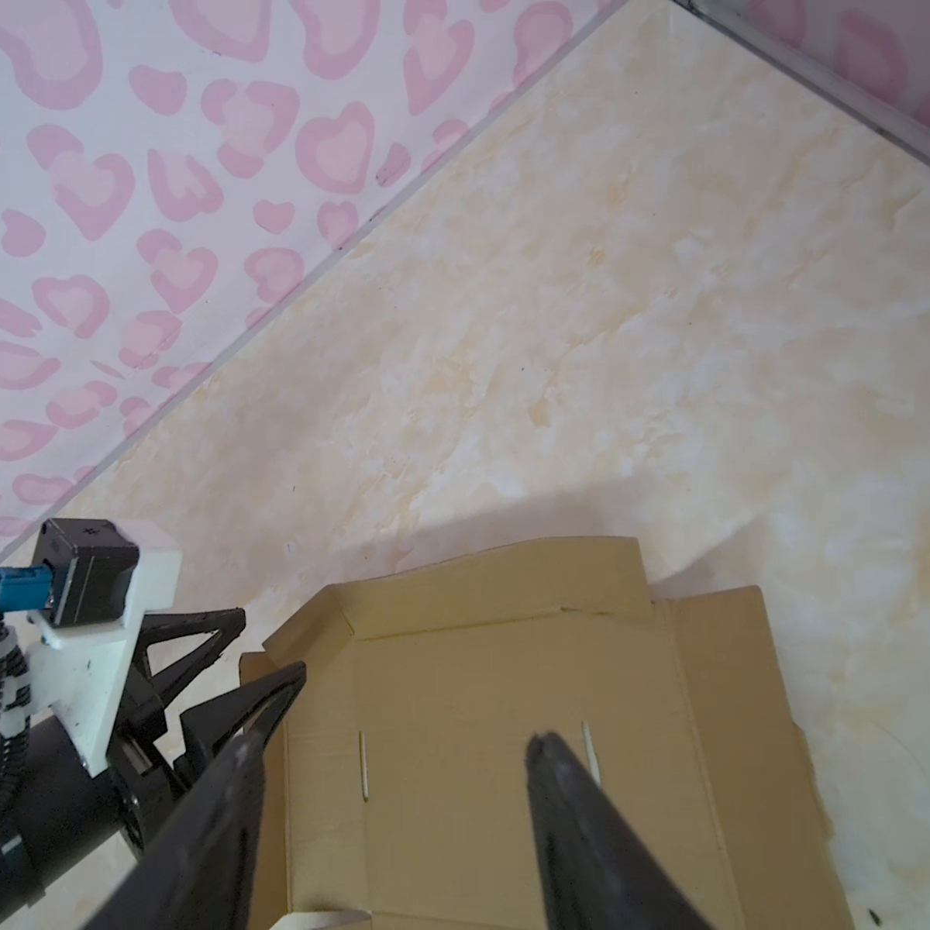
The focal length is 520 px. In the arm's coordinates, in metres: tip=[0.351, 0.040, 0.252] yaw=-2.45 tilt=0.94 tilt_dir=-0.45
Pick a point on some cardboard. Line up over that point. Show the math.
Cardboard: at (469, 653)
Going straight down, the gripper lands at: (601, 703)
Error right in the image ≈ -0.077 m
Error up in the image ≈ 0.026 m
Image right, in the arm's axes = (cos(yaw), sin(yaw)) = (cos(-2.45), sin(-2.45)) = (-0.770, -0.638)
Image up, in the arm's axes = (-sin(yaw), cos(yaw)) = (0.638, -0.770)
Move = error right · image right + error up · image up = -0.077 · (-0.770, -0.638) + 0.026 · (0.638, -0.770) = (0.076, 0.029) m
Target = tip + move = (0.351, 0.040) + (0.076, 0.029) = (0.427, 0.069) m
Length of the move = √(0.076² + 0.029²) = 0.081 m
Lined up to begin with (within 0.02 m)? 0.081 ≥ 0.02, so no
